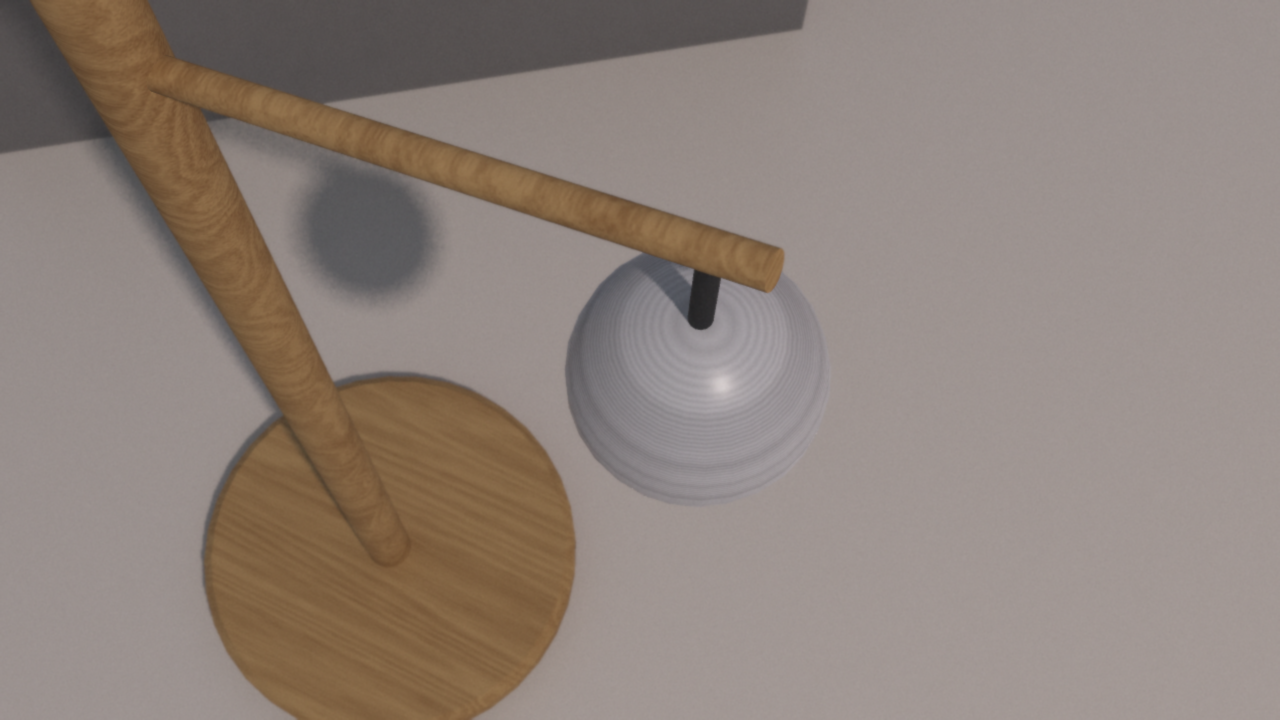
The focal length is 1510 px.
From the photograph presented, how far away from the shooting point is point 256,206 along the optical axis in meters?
0.53

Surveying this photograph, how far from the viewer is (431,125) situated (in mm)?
541

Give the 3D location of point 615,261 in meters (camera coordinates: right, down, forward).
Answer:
(-0.009, -0.034, 0.523)

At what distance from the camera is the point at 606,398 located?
0.660 ft

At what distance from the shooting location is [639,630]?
1.566 feet

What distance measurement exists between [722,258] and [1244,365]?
1.289 ft

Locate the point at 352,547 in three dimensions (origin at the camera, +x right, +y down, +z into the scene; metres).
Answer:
(-0.090, 0.058, 0.471)

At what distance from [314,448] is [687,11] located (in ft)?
0.81

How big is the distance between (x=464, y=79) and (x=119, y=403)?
0.17m

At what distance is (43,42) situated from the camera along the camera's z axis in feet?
1.57

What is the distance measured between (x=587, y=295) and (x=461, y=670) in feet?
0.45

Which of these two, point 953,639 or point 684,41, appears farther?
point 684,41

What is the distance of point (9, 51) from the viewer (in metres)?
0.48

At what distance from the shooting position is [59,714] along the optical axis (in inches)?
18.27

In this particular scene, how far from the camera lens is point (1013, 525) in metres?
0.49

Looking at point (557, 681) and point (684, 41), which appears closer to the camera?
point (557, 681)

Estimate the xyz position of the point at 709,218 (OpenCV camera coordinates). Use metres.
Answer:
(0.024, -0.050, 0.530)

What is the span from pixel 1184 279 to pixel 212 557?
1.114 feet

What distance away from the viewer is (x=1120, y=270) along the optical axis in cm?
52.6

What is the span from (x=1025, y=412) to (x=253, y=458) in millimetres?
254
